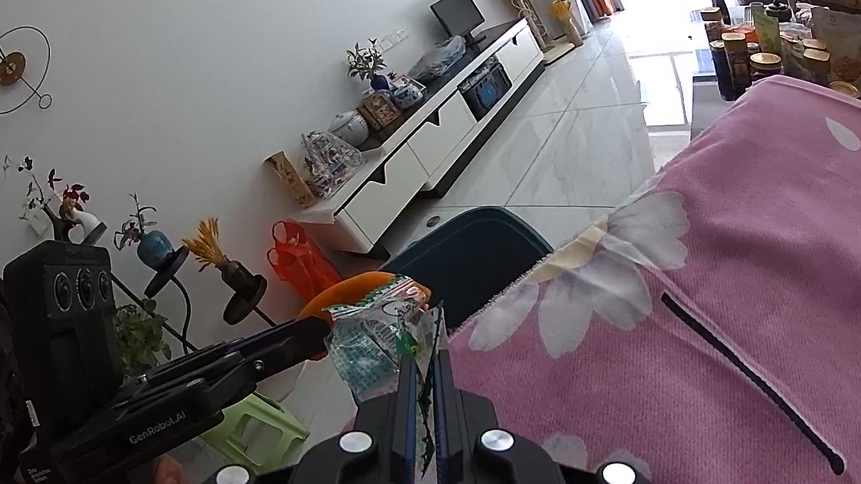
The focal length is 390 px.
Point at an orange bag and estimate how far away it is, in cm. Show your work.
Pixel: (297, 261)
Endpoints: (277, 276), (316, 246)
Size in pixels = sqrt((316 - 277)^2 + (276 - 246)^2) = 49 px
Real size: about 20.9 cm
Distance = focal length * real size / size in pixels = 390 * 20.9 / 49 = 166.3 cm
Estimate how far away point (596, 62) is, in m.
2.179
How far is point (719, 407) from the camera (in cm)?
11.6
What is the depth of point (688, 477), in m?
0.105
